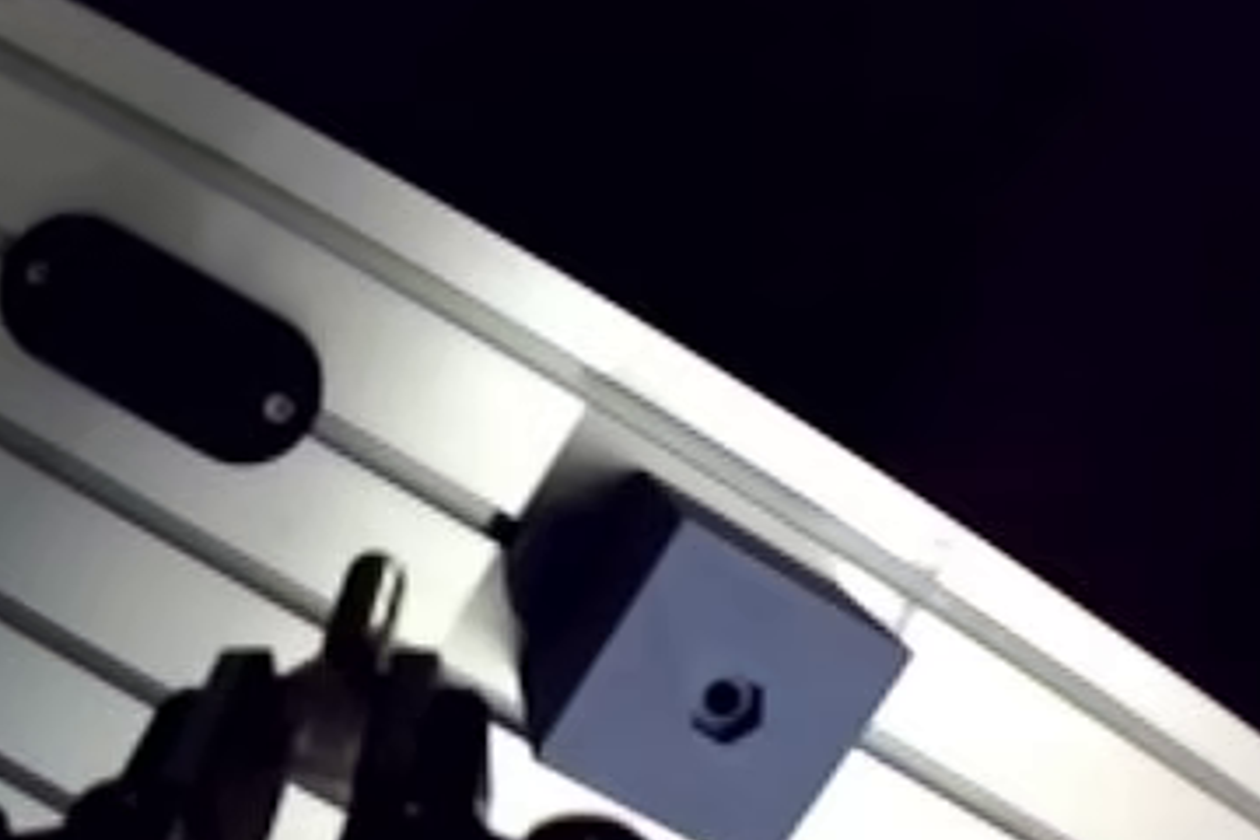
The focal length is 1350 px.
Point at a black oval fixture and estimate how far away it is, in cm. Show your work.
Location: (124, 316)
Edge pixels: (121, 403), (198, 270)
Span in the image = sqrt((198 - 121)^2 + (403 - 270)^2) = 154 px
True span ≈ 4.4 cm
Depth = focal length * true span / span in the image = 1350 * 4.4 / 154 = 38.6 cm
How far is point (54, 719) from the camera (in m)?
0.40
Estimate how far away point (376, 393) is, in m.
0.39
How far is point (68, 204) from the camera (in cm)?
36.4
